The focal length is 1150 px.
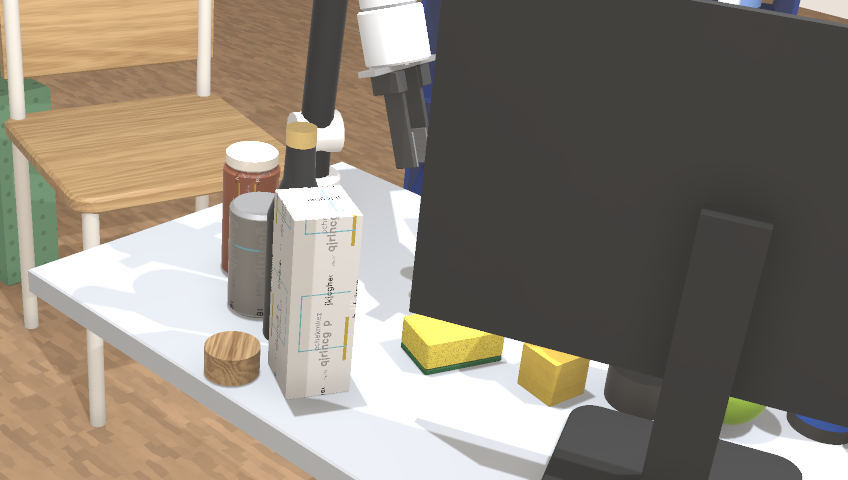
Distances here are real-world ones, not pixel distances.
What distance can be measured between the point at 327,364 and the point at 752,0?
166.7 centimetres

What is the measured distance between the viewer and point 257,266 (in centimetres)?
119.3

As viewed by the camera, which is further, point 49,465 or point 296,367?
point 49,465

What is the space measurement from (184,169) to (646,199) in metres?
1.261

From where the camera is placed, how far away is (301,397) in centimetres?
110.1

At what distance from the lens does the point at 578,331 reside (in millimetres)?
996

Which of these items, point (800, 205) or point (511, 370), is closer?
point (800, 205)

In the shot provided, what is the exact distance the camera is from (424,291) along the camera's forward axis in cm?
103.3

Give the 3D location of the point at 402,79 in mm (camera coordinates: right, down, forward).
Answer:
(-22, -161, 1149)

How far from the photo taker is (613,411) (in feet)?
3.658

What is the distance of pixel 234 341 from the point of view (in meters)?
1.126

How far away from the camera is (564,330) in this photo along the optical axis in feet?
3.282

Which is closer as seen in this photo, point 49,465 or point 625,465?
point 625,465

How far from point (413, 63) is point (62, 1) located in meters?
1.187

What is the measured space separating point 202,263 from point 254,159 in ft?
0.534

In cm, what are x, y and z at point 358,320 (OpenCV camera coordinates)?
(-7.1, 8.7, 124.2)

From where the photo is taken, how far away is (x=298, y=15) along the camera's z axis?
460.2cm
